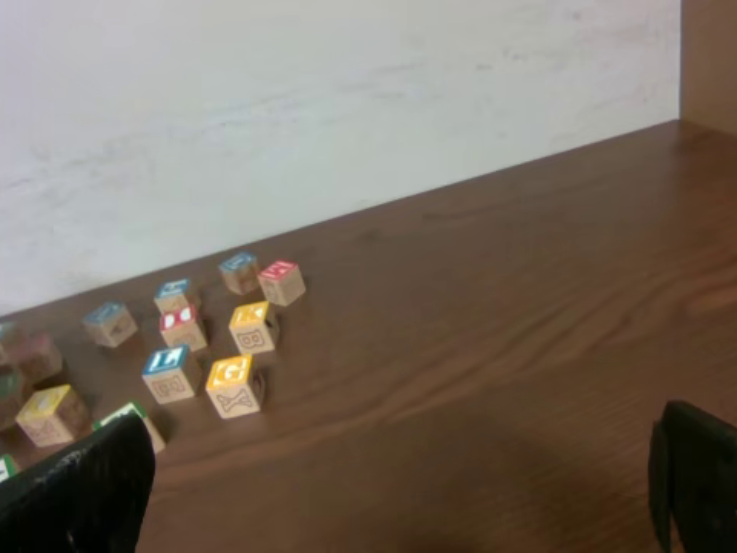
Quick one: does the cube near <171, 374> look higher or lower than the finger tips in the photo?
Higher.
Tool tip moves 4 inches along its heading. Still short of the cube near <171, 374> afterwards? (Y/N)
Y.
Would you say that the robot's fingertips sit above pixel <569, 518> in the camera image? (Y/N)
Y.
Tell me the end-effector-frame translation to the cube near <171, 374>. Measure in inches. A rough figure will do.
Left 7 inches, down 6 inches, forward 9 inches.
